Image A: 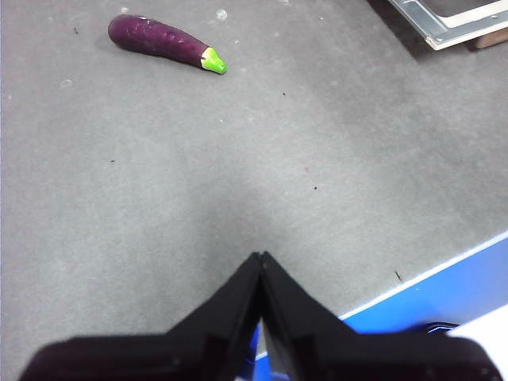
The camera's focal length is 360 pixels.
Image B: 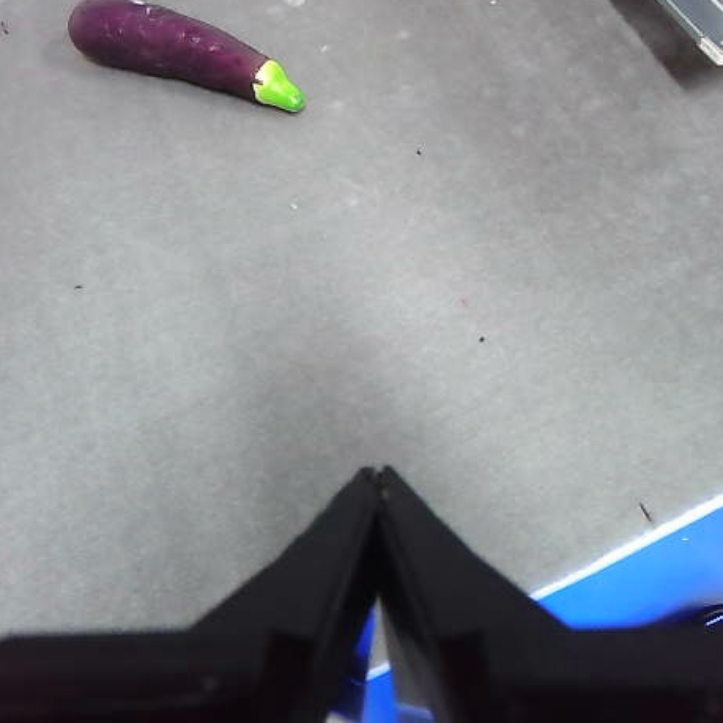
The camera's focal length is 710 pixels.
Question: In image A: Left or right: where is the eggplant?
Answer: left

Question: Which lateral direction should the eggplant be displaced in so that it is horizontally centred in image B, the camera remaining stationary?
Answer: right

